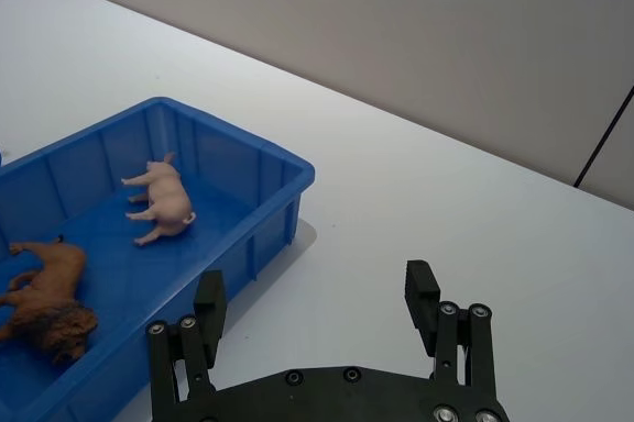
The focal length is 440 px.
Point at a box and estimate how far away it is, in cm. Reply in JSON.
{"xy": [240, 136], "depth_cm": 36.0}
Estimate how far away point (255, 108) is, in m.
0.54
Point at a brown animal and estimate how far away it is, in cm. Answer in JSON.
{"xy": [42, 300], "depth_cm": 26.7}
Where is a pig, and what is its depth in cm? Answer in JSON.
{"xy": [163, 193], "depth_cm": 35.5}
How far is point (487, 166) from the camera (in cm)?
47.1
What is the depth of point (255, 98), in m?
0.55
